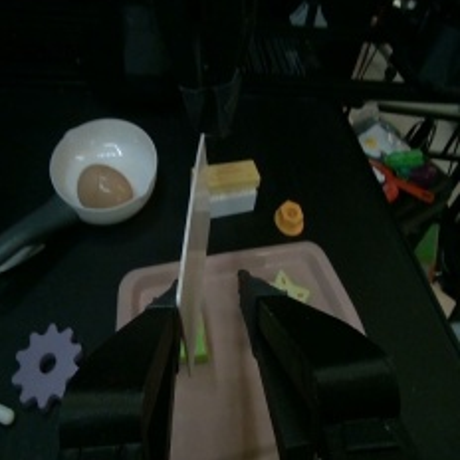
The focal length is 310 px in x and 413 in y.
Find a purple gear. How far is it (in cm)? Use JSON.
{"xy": [46, 363], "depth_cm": 26.9}
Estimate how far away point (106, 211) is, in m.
0.320
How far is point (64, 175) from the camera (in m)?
0.360
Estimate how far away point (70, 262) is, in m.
0.320
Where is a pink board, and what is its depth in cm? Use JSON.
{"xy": [223, 423], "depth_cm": 25.4}
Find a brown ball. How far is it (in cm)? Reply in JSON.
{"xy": [106, 169], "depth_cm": 33.9}
